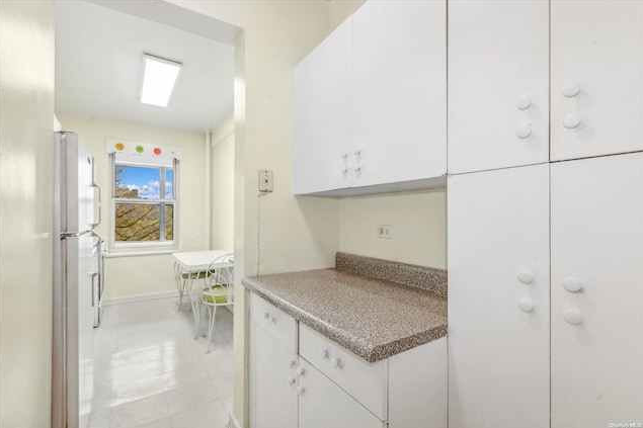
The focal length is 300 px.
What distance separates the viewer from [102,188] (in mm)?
3981

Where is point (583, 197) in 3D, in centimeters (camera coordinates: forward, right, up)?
(64, 57, 3)

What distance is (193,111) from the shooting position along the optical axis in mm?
3679

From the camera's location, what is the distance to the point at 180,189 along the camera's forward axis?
4492 mm

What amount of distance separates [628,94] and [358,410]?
0.97 metres

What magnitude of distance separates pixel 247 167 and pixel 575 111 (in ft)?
4.41

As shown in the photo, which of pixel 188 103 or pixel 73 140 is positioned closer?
pixel 73 140

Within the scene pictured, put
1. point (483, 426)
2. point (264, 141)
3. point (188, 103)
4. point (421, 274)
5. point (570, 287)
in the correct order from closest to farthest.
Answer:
point (570, 287)
point (483, 426)
point (421, 274)
point (264, 141)
point (188, 103)

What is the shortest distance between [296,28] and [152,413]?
2.54 metres

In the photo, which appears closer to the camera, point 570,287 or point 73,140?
point 570,287

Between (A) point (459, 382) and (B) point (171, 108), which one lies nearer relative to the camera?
(A) point (459, 382)

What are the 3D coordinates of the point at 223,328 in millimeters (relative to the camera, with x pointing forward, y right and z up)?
(3235, -1073, -1250)

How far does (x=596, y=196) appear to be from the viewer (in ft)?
2.04

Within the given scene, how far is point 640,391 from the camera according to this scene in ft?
1.90

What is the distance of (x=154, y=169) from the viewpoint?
441cm

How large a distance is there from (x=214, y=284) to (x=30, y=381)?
1.86 meters

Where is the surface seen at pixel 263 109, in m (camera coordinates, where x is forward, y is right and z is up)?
(1.64, -0.32, 0.58)

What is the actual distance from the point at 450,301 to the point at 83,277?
1.85m

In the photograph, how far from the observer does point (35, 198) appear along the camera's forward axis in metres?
1.10

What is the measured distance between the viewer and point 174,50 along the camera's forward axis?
234 cm

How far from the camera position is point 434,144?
0.95 m

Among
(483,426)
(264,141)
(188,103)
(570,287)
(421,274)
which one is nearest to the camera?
(570,287)

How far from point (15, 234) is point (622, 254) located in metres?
1.54
